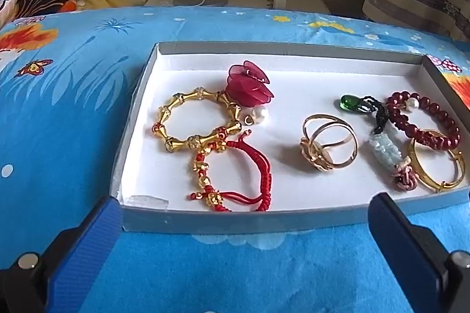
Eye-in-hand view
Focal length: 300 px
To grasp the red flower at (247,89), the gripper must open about 1.5 inches.
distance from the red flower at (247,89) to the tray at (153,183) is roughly 3.9 inches
